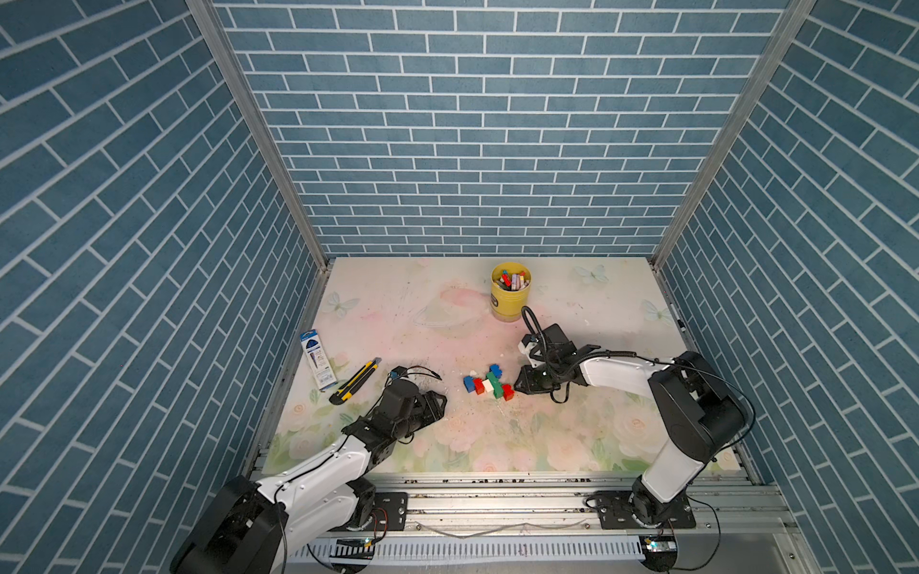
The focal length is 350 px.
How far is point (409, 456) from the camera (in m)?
0.828
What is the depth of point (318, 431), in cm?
86.7
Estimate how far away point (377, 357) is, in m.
0.993
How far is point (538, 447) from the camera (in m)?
0.843
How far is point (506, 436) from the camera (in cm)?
86.1
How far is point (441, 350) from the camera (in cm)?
101.1
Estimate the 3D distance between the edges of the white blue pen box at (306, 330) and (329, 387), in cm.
19.7
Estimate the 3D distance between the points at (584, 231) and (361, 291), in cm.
76.5
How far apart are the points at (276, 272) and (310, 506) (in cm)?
68.9
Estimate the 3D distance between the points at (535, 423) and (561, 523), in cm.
21.2
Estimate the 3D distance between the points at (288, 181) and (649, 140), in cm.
100.7
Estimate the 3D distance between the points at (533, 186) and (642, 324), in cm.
54.0
